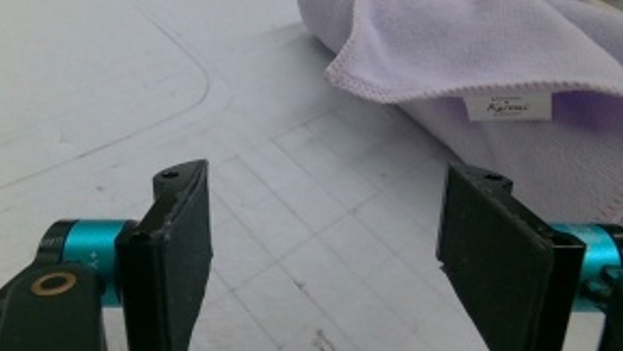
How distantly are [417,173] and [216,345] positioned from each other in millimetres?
118

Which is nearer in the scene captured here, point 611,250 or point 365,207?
point 611,250

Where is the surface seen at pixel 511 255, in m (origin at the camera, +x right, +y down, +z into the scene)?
(0.033, 0.013, 0.080)

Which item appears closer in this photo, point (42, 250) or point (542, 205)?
point (42, 250)

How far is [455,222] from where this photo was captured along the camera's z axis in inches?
4.04

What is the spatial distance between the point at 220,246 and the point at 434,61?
11.9 cm

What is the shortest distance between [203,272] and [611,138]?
16.5 cm

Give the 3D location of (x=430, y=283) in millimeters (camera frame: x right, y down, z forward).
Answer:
(43, 39, 174)

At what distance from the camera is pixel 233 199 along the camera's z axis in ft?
0.585

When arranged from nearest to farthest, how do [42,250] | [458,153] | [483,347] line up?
1. [42,250]
2. [483,347]
3. [458,153]

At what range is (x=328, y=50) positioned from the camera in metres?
0.267

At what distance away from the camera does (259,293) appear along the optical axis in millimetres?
154

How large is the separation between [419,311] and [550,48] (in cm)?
11.7

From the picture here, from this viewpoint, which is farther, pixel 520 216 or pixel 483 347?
pixel 483 347

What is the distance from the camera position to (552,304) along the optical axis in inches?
2.86

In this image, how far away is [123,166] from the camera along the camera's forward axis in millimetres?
177

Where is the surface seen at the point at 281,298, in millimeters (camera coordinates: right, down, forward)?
(-10, 41, 155)

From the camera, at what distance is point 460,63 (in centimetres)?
19.8

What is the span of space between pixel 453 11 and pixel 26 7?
212mm

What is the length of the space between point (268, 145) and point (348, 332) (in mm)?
87

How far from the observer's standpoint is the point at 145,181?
6.86 inches

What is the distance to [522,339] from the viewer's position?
0.247 feet

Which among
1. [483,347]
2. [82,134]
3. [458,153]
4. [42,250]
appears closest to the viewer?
[42,250]
